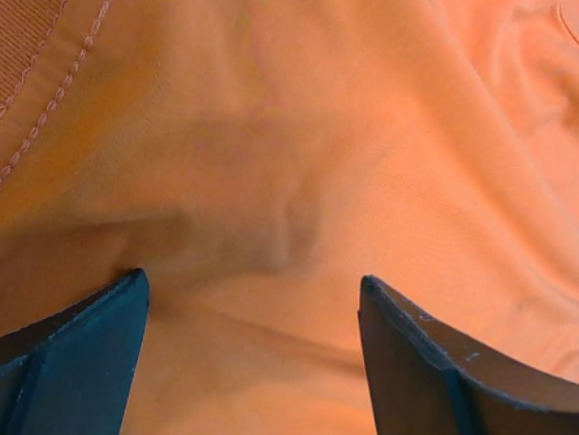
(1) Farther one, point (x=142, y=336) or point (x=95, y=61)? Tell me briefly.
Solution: Of the two, point (x=142, y=336) and point (x=95, y=61), the farther is point (x=142, y=336).
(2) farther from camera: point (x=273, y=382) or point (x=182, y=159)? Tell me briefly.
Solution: Of the pair point (x=273, y=382) and point (x=182, y=159), the one farther out is point (x=273, y=382).
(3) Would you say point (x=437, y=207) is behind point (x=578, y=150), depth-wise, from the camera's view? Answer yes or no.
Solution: No
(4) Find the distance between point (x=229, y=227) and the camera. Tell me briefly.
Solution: Point (x=229, y=227) lies at roughly 16.4 centimetres from the camera.
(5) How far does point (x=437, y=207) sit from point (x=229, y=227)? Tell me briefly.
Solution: The straight-line distance between point (x=229, y=227) and point (x=437, y=207) is 11.2 centimetres.
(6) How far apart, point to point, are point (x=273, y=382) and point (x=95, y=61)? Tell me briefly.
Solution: The Euclidean distance from point (x=273, y=382) to point (x=95, y=61) measures 13.5 centimetres.
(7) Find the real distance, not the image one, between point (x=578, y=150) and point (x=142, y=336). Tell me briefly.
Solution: Point (x=578, y=150) and point (x=142, y=336) are 27.8 centimetres apart.
